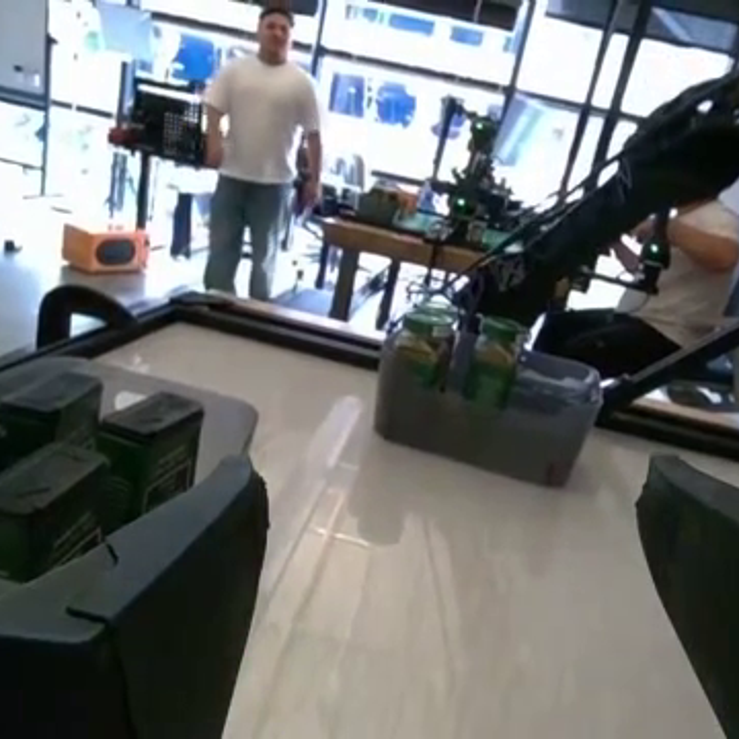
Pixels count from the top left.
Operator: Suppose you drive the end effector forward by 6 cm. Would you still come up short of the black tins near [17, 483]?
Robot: yes
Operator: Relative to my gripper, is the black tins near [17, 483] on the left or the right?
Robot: left
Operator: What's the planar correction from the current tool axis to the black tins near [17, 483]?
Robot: 15.9 cm to the left, then 7.5 cm down
